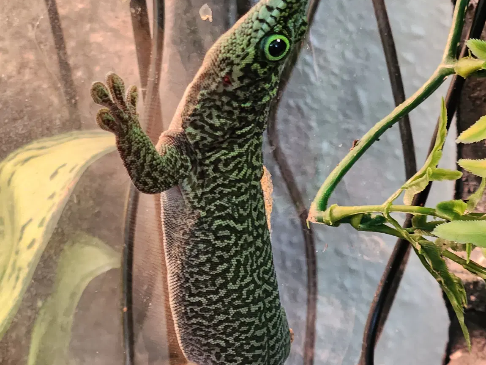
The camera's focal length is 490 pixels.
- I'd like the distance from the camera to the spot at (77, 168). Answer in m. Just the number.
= 0.159
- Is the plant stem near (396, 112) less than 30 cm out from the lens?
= Yes.
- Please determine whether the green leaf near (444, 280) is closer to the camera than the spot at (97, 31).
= Yes.
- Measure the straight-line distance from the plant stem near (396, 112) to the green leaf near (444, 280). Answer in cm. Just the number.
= 5.6
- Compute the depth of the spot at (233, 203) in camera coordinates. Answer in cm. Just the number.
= 16.4
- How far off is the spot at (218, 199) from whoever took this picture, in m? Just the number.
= 0.163
